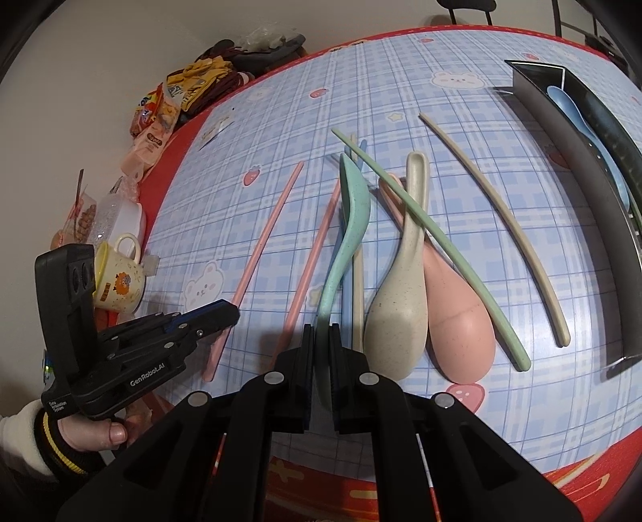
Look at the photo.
The distance between the camera and point (473,99) comes out to 0.17m.
Along the camera's viewing axis, point (156,239) is 0.34m out.
From the viewpoint of this photo, point (184,245) is 0.28m away.
Point (423,222) lies at roughly 0.14m from the camera.
With point (271,359) set to zero depth, point (261,72) sits at 0.57m.
Point (443,241) sits 0.13m from the camera.
